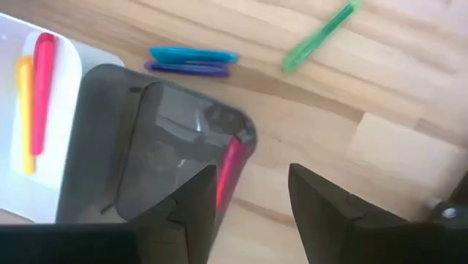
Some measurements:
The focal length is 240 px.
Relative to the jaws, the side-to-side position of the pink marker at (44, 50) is 0.205 meters left.
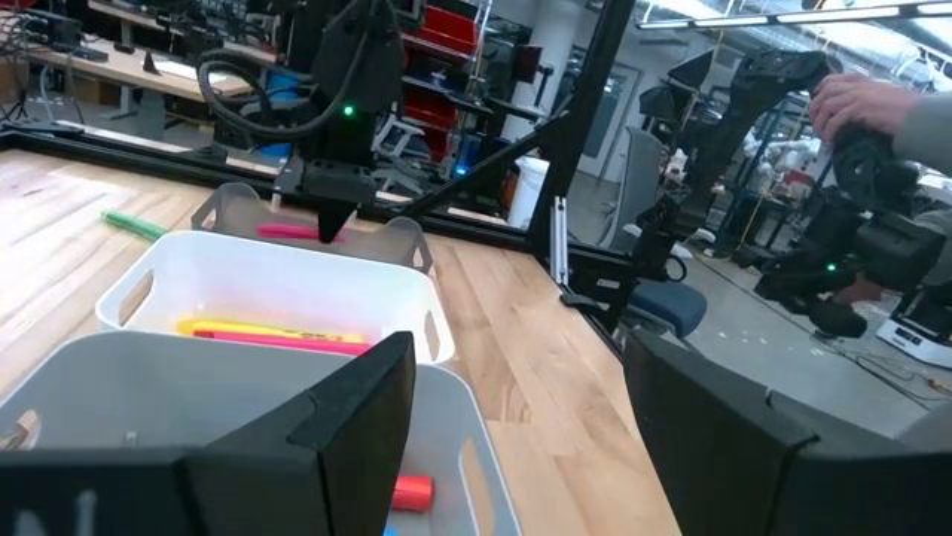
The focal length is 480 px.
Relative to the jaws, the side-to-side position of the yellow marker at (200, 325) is 0.224 meters left.
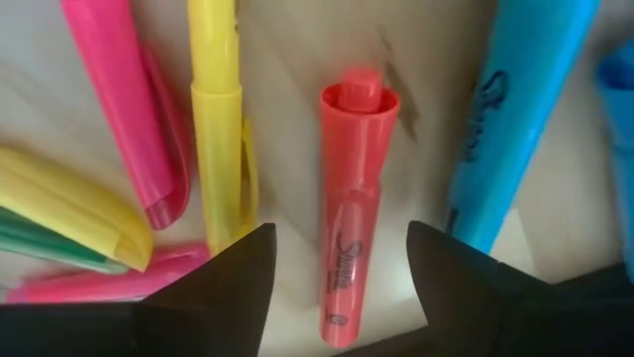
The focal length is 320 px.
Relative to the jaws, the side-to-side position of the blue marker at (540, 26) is 0.035 meters right.
